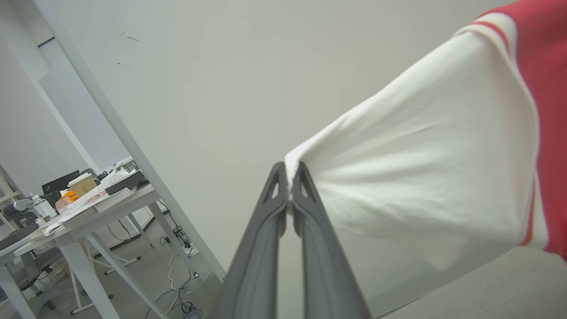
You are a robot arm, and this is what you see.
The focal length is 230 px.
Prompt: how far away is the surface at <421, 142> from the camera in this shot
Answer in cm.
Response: ~14.3 centimetres.

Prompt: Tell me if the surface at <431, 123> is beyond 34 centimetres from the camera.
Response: No.

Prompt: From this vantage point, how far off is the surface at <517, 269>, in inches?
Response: ~16.8 inches.

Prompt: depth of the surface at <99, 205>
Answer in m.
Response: ~0.618 metres.

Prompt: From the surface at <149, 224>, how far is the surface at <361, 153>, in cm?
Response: ~319.4 centimetres.

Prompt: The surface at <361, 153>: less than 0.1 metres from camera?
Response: No.

